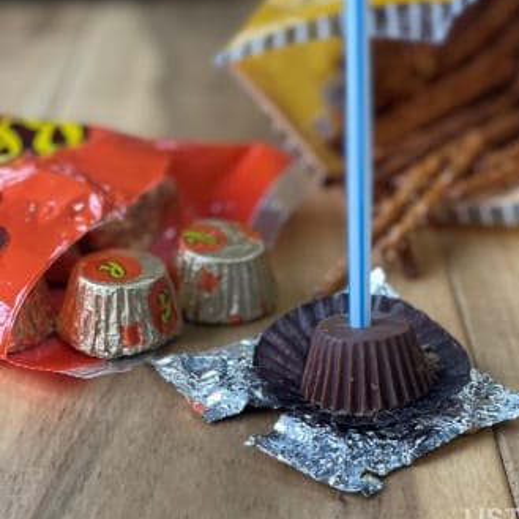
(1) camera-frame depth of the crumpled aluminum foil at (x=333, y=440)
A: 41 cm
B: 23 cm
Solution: A
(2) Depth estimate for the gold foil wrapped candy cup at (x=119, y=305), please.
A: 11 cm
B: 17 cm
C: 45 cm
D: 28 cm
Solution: C
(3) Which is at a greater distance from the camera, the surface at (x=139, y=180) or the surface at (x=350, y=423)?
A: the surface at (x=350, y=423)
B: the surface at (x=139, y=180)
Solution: B
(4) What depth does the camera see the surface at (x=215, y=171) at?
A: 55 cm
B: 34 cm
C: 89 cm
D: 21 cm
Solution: A
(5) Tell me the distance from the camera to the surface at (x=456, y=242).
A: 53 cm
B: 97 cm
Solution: A
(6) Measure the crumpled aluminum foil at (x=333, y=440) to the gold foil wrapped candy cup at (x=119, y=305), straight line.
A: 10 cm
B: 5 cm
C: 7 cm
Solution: C
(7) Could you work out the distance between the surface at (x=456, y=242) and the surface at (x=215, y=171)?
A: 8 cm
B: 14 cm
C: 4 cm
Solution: A
